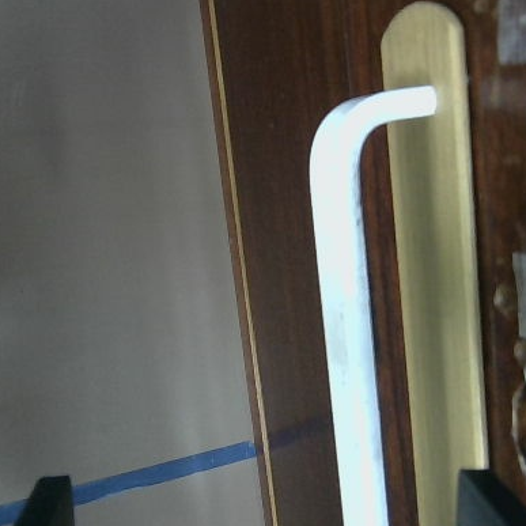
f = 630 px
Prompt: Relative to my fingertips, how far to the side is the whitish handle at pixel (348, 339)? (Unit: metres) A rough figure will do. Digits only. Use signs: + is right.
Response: 0.02

